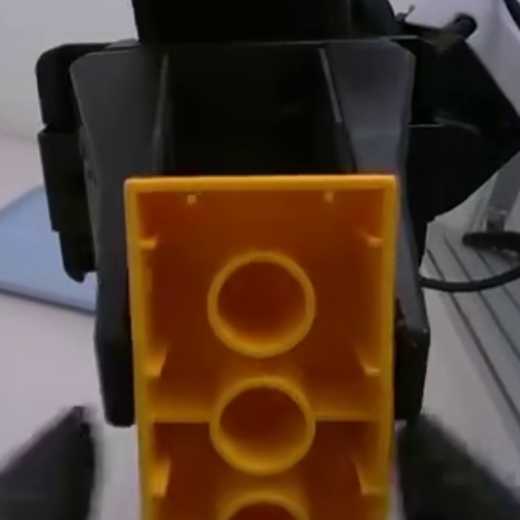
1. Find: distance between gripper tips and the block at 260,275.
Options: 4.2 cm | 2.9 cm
2.9 cm
